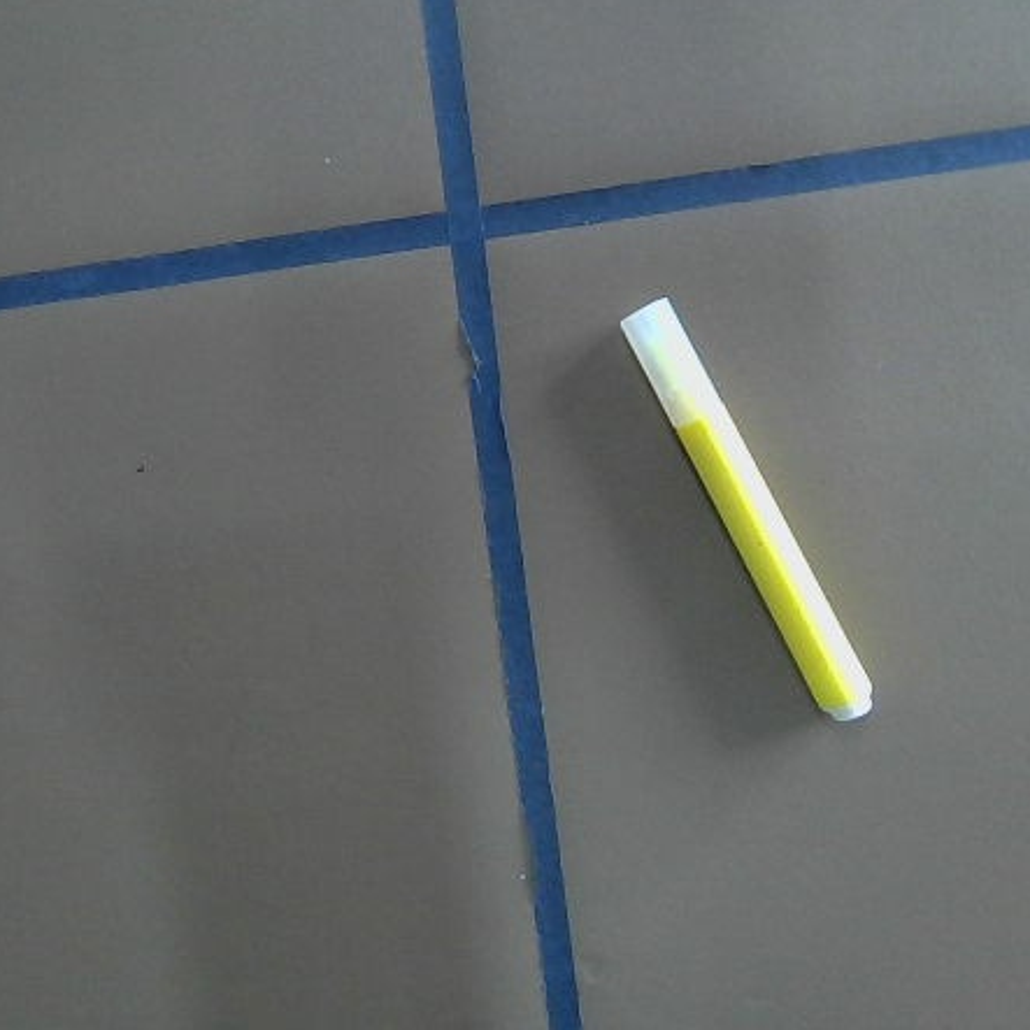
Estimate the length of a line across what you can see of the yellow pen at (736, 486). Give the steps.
Real span ~ 13.2 cm
Edges: (643, 307), (857, 718)
Span in the image = sqrt((857 - 643)**2 + (718 - 307)**2) = 463 px
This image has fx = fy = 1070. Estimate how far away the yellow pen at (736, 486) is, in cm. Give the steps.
Depth = focal length * real span / span in the image = 1070 * 13.2 / 463 = 30.5 cm
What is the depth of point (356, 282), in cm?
32.5
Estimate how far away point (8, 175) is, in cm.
33.2
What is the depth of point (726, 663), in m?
0.32
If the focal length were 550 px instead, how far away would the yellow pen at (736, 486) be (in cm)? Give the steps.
Depth = focal length * real span / span in the image = 550 * 13.2 / 463 = 15.7 cm
